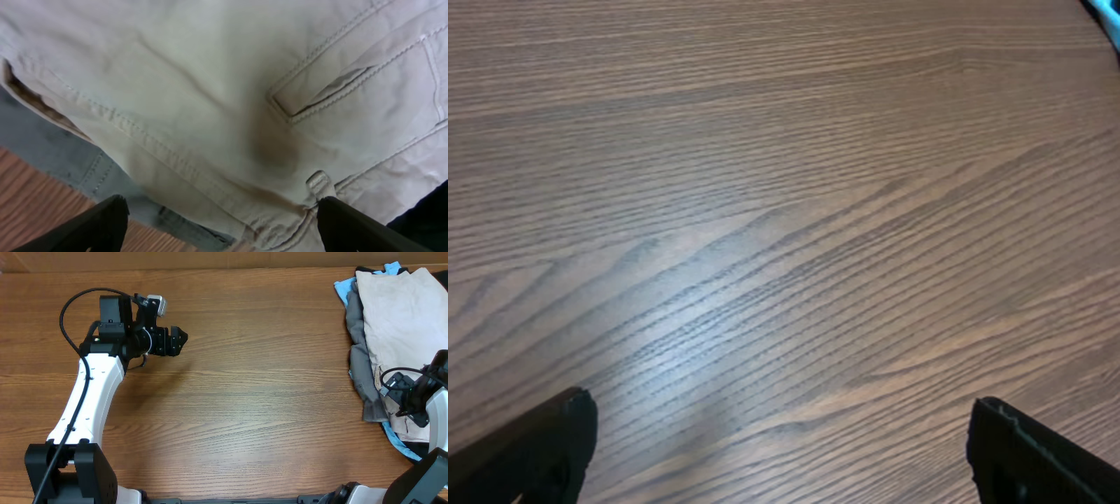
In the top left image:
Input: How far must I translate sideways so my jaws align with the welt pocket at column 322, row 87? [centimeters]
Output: Close to 4.6 cm to the right.
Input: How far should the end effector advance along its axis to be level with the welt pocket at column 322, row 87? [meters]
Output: 0.030 m in the pointing direction.
